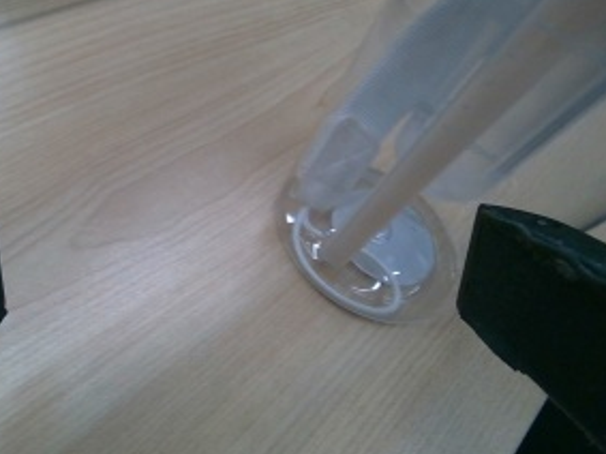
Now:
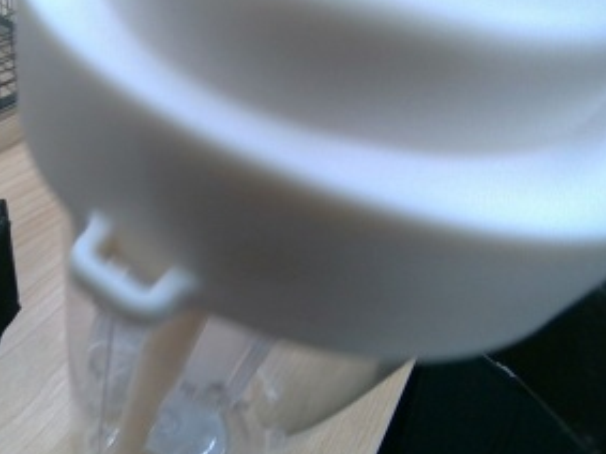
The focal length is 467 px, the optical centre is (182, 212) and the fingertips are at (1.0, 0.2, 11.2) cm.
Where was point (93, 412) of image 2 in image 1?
[304, 205]
